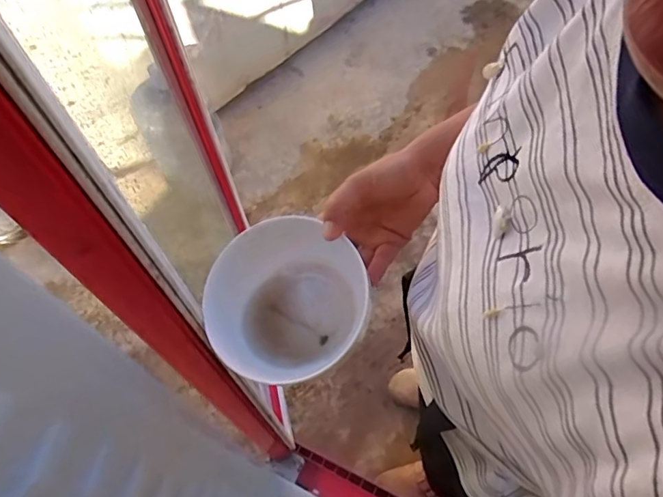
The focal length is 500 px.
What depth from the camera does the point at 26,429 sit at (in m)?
0.277

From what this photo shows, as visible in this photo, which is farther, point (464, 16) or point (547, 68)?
point (464, 16)

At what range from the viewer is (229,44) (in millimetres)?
1726

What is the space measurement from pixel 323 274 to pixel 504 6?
205.9 cm

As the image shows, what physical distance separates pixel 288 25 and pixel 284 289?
1673 millimetres

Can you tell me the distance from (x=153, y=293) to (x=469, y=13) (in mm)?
2187

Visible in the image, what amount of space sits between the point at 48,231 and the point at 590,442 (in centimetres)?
27.6

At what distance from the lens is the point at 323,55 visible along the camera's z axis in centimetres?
206.3

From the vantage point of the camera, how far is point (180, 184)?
1.660 metres

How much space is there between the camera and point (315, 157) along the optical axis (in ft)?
5.935

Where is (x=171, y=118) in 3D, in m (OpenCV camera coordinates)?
(-0.512, -0.415, 1.588)

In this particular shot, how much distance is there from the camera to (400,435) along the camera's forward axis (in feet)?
4.309

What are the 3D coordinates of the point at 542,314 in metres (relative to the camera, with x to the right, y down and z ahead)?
(0.094, 0.029, 0.222)

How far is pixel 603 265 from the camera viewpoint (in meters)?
0.194

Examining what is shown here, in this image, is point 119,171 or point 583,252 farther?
point 119,171

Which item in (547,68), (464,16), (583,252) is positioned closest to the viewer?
(583,252)

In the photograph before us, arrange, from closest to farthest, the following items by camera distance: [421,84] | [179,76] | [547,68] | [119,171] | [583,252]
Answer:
[583,252]
[547,68]
[179,76]
[119,171]
[421,84]

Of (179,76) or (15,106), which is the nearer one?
(15,106)

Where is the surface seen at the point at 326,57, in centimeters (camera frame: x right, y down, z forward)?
(-2.0, -79.1, 205.9)

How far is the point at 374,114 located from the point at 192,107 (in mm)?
1186

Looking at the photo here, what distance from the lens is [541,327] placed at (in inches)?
8.62

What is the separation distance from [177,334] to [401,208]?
0.739ft

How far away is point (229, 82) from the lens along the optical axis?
182.4 cm
